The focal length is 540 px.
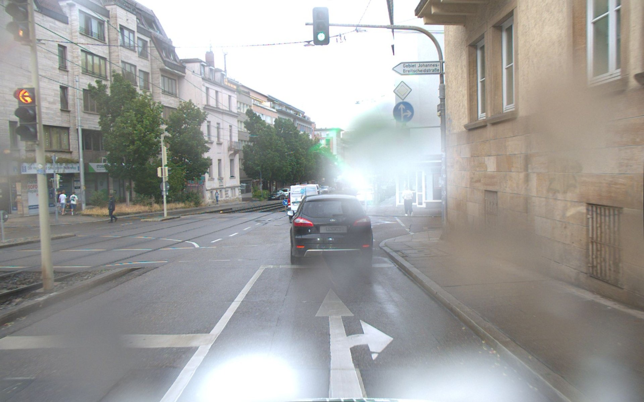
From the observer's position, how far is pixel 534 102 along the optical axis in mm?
9069

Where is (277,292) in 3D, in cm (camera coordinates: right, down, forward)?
(-78, 141, 842)

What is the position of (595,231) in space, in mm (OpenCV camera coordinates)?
(3620, 434, 7310)

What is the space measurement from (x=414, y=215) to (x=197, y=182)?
39436mm

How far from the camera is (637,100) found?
6.16 metres

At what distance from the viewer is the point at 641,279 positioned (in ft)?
20.4

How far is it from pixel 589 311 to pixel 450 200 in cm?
906

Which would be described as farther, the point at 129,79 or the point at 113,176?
the point at 129,79

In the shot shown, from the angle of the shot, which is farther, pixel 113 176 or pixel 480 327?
pixel 113 176

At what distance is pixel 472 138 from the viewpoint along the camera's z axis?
41.3ft

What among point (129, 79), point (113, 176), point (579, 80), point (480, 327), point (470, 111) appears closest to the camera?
point (480, 327)

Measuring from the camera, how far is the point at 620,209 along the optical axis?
6.72 meters

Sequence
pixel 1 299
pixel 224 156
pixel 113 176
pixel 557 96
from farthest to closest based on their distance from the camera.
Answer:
pixel 224 156, pixel 113 176, pixel 1 299, pixel 557 96

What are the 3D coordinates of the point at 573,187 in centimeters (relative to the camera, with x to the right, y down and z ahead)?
(353, -14, 775)

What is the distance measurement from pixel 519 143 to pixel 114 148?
3826cm

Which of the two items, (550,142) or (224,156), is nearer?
(550,142)

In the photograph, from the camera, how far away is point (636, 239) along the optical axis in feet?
20.4

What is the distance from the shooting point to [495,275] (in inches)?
346

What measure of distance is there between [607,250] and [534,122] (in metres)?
2.80

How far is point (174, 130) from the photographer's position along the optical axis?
180 ft

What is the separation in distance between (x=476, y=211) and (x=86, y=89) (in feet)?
138

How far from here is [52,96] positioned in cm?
4237

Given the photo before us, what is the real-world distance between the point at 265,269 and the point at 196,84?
54786 mm
